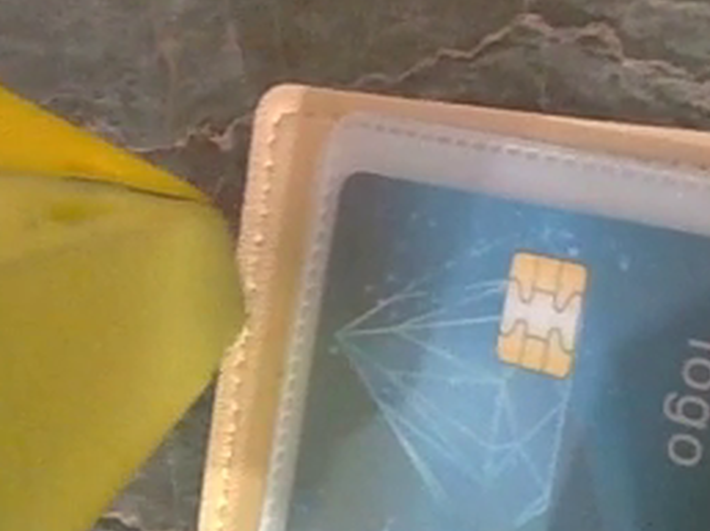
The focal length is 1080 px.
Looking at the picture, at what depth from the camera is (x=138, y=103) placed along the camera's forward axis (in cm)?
16.2

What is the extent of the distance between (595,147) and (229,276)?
0.129 ft

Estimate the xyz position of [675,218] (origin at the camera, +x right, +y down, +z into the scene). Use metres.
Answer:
(0.030, -0.004, 0.097)

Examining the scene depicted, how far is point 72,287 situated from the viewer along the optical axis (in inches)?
3.64

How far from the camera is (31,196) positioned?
9.9 cm

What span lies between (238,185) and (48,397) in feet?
0.20

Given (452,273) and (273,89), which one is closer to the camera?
(452,273)

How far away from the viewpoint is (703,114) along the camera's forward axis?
0.10 meters

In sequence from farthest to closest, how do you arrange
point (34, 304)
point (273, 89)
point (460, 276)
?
point (273, 89) → point (460, 276) → point (34, 304)

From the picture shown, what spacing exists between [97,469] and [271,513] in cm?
3.7

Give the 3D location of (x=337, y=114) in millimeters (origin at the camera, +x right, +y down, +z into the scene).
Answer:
(-2, -18, 130)

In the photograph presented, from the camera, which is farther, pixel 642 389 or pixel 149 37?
pixel 149 37

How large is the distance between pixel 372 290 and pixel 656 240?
35 millimetres

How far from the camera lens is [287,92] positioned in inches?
5.48

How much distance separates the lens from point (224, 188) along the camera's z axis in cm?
14.9

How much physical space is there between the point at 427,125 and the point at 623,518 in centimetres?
4.7

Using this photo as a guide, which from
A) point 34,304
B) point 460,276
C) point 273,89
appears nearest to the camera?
point 34,304

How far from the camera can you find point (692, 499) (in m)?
0.09

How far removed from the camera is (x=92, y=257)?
0.09 metres

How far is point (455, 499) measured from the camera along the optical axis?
11.2cm

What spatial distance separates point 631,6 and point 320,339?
0.166ft

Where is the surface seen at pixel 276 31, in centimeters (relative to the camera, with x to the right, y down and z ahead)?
(-1.0, -3.0, 14.4)

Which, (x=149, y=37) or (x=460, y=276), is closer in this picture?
(x=460, y=276)
